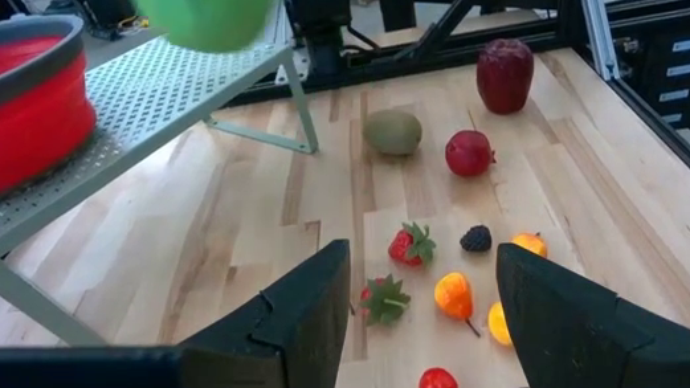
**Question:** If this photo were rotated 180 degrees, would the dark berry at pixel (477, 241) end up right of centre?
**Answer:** no

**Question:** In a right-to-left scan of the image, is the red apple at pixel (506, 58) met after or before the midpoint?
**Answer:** before

